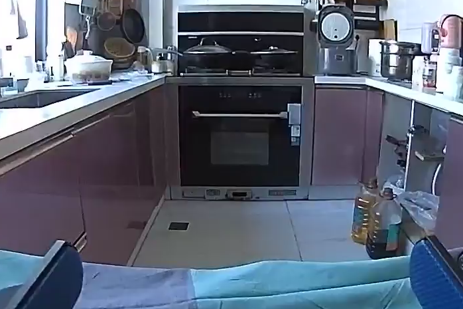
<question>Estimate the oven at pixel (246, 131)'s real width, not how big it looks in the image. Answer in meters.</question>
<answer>About 0.808 m.</answer>
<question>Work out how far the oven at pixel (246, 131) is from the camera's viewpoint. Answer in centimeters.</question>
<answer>About 245.5 cm.</answer>
